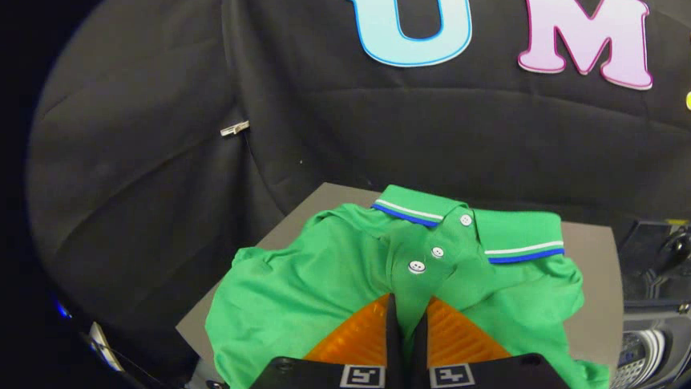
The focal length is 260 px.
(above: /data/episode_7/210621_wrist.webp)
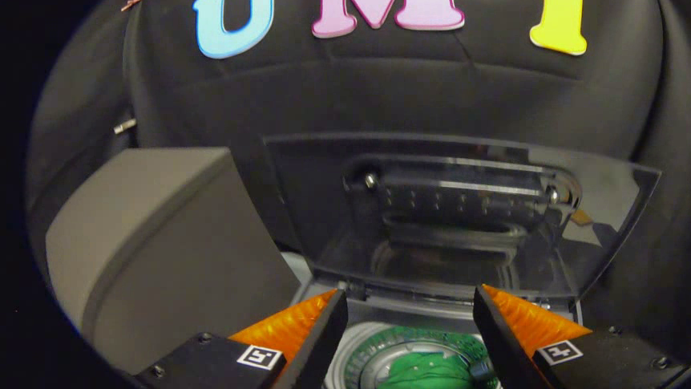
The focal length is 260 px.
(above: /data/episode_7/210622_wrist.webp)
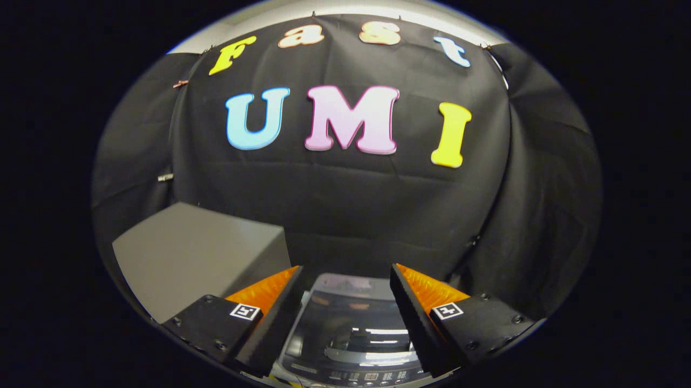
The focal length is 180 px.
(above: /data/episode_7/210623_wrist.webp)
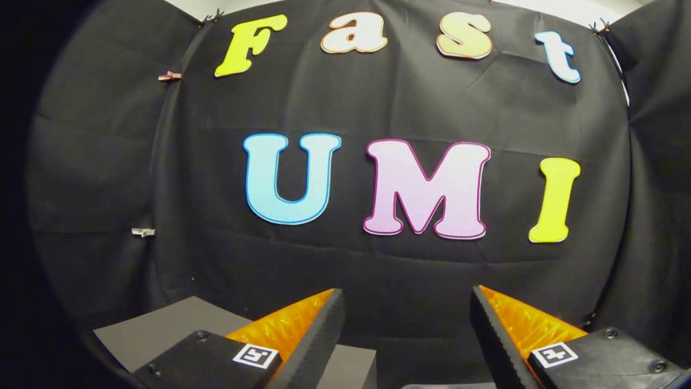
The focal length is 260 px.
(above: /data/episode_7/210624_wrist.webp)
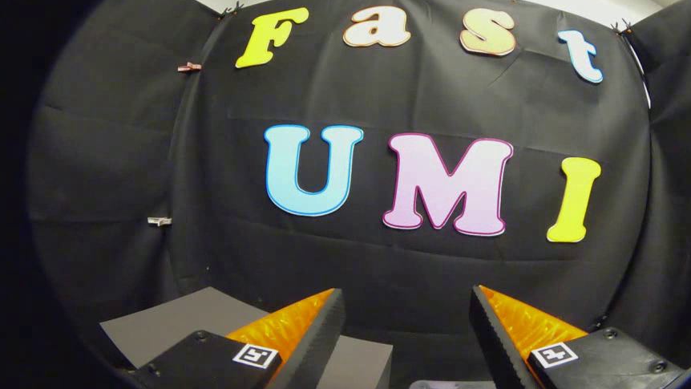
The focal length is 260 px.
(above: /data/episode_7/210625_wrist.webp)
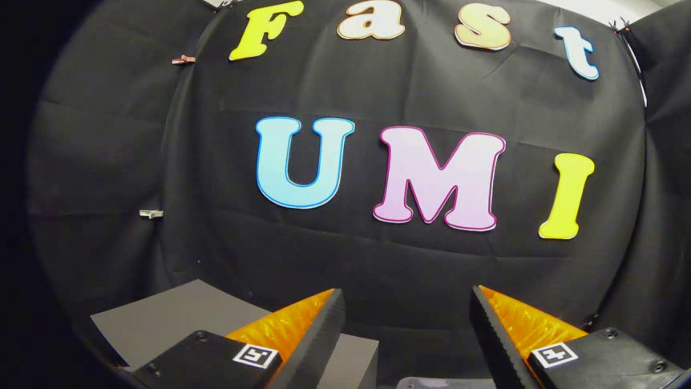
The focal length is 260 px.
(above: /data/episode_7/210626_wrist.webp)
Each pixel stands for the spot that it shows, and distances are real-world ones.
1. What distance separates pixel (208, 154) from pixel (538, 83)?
89.2 centimetres
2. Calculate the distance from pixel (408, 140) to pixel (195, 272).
84.7 centimetres
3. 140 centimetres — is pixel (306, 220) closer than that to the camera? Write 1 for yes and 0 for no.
1
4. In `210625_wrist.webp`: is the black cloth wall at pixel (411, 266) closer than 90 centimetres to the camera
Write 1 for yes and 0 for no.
1
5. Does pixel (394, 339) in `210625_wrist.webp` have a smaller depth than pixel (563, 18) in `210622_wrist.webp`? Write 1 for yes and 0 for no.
0
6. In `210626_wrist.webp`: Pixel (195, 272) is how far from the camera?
78.6 centimetres
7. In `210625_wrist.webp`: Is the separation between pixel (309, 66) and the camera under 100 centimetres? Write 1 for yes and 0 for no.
1
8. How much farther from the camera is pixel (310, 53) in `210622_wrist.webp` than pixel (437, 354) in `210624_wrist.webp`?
8.9 centimetres
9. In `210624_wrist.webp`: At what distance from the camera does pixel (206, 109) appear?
68.4 centimetres
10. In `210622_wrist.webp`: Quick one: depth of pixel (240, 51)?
71.2 centimetres
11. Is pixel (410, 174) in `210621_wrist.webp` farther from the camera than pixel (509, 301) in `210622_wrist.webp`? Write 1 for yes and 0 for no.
1
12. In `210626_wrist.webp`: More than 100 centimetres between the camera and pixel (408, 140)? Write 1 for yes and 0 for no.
0
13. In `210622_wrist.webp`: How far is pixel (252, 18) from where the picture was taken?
62.0 centimetres
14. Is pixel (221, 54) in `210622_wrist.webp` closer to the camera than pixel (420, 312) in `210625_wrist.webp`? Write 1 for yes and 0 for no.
0
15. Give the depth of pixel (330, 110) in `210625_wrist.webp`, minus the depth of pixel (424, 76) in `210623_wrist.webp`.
24.8 centimetres
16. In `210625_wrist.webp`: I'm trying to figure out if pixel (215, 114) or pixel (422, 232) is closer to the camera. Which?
pixel (422, 232)
